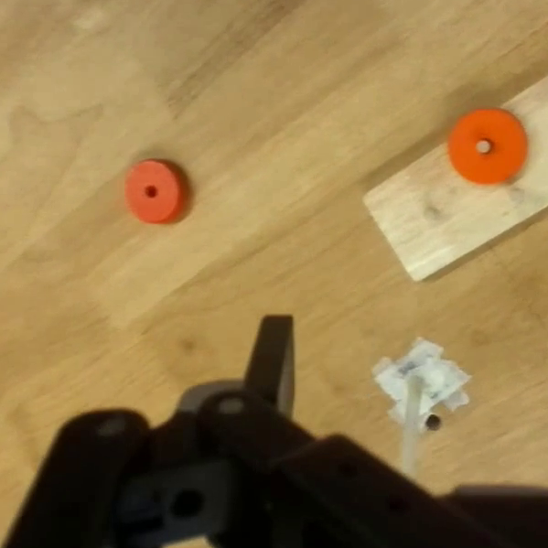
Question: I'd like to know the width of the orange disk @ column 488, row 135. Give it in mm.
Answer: about 37 millimeters

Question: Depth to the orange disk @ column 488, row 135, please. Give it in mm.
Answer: about 323 millimeters

